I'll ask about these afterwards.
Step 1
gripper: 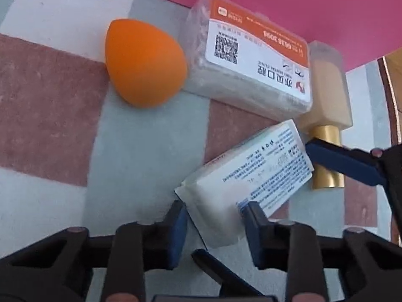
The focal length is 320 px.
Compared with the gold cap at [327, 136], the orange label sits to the left in the photo.
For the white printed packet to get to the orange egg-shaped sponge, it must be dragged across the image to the left.
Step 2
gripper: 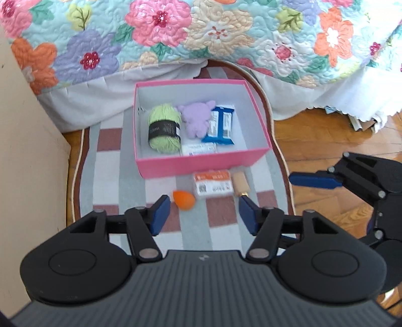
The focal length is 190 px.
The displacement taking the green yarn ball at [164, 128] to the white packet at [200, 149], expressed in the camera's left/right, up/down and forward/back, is 76 mm to the right, 43 mm down and 49 mm forward.
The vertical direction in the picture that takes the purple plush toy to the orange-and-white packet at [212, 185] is down.
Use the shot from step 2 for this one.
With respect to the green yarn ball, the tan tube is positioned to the right in the frame.
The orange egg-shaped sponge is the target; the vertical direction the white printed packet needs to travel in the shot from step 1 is up.
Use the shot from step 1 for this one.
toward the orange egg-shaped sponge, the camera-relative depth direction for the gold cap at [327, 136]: closer
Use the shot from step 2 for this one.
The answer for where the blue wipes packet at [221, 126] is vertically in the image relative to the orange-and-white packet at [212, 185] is up.
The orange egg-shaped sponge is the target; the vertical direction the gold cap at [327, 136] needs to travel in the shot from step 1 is up.
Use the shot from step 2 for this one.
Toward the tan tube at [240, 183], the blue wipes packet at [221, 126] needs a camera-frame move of 37 mm to the right, 143 mm down and 63 mm back.
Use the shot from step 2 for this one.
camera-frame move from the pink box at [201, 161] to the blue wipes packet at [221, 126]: 52 mm to the right, 89 mm up and 115 mm forward
